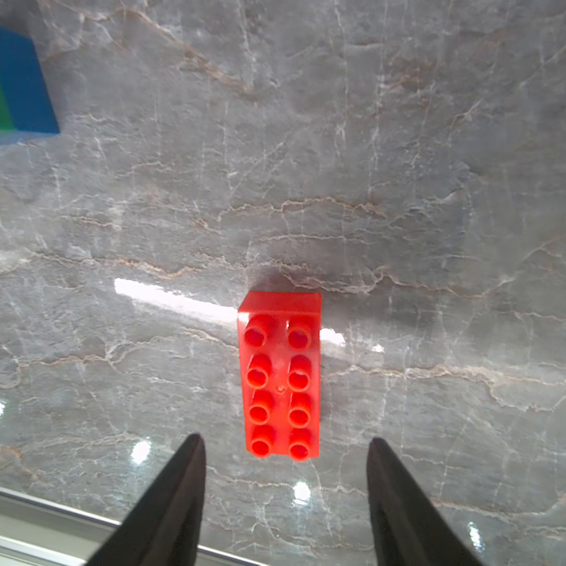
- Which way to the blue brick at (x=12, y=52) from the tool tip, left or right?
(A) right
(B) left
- B
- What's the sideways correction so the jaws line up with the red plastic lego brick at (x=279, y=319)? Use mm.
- left: 2 millimetres
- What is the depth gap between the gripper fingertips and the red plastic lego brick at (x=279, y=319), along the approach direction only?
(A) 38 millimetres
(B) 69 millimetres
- A
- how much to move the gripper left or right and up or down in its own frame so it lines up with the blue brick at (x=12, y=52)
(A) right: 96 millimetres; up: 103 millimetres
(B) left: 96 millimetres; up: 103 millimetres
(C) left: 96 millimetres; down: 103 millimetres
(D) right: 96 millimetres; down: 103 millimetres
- B
